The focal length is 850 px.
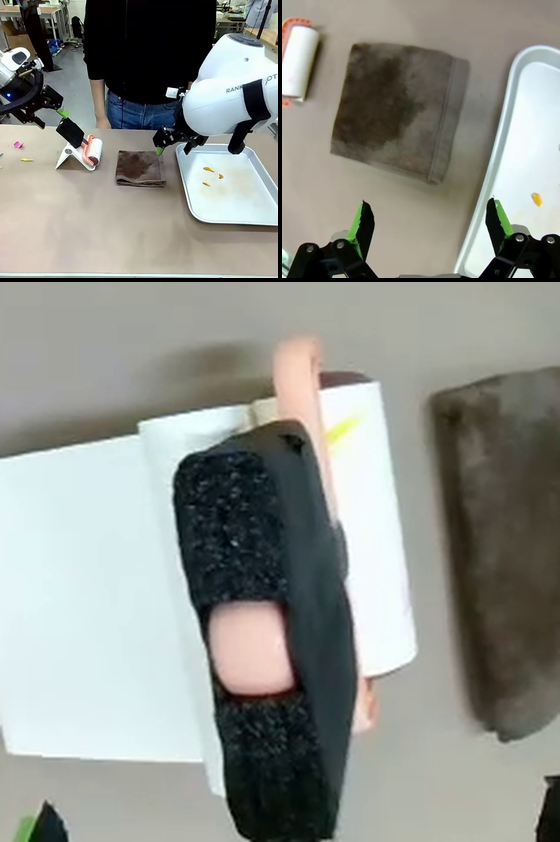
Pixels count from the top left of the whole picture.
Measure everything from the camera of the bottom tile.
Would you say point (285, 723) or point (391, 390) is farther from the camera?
point (391, 390)

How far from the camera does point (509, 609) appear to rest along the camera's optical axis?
0.38m

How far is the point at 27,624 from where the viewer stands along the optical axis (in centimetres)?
26.8

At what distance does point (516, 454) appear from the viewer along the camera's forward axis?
1.258ft

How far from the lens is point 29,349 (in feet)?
0.93

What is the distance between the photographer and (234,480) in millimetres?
156

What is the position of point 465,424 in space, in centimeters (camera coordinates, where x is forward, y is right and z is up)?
(36.3, 8.1, 5.9)

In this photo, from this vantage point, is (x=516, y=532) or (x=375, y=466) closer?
(x=375, y=466)

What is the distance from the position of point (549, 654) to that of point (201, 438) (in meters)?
0.25

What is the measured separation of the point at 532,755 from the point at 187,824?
0.628ft

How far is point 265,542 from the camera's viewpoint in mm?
157

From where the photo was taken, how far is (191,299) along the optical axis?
313 millimetres

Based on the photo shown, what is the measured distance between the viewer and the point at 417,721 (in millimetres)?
380

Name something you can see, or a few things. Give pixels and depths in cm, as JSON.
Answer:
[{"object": "white stand", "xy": [67, 588], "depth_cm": 25.8}, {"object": "black handle", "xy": [318, 633], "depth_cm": 17.4}]

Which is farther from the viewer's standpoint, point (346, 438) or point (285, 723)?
point (346, 438)

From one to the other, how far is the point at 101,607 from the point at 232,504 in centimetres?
11.0

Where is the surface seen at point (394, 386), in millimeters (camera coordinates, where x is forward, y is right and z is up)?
(362, 50, 75)
